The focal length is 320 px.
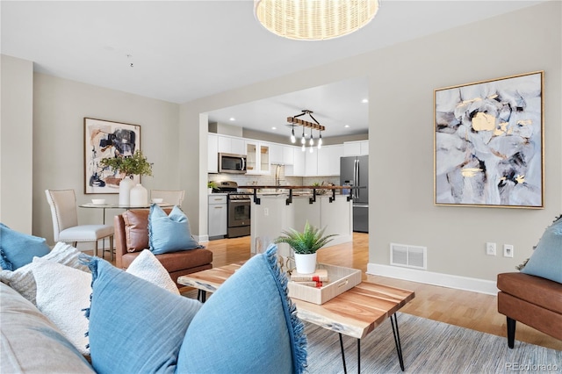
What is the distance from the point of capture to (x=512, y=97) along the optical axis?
9.52 feet

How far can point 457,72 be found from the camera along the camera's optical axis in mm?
3230

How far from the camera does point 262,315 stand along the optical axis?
64 centimetres

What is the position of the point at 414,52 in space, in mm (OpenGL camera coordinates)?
(1440, 1459, -3479)

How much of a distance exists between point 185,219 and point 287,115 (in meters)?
3.67

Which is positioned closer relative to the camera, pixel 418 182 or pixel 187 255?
pixel 187 255

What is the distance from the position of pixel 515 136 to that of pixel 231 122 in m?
5.22

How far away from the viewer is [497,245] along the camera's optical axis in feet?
9.90

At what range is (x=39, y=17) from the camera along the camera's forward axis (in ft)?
9.94

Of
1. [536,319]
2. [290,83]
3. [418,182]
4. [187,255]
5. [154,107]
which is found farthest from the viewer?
[154,107]

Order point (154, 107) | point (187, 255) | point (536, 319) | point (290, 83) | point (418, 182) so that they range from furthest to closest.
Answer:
point (154, 107) > point (290, 83) > point (418, 182) > point (187, 255) > point (536, 319)

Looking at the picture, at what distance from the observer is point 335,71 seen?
159 inches

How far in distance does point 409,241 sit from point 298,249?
2028mm

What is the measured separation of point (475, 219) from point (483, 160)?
1.92 feet

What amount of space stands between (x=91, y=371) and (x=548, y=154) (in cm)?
346

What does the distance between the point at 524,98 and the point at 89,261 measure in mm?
3480

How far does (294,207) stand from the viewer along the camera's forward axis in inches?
208

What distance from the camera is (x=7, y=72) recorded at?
3908 mm

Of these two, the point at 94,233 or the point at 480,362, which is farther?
the point at 94,233

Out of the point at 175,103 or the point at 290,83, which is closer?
the point at 290,83

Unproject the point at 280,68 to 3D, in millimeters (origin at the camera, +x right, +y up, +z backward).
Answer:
(-6, 1580, -4270)

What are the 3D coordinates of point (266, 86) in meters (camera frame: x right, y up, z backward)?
(-0.21, 1.49, -4.77)

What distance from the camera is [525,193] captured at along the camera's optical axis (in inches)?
112
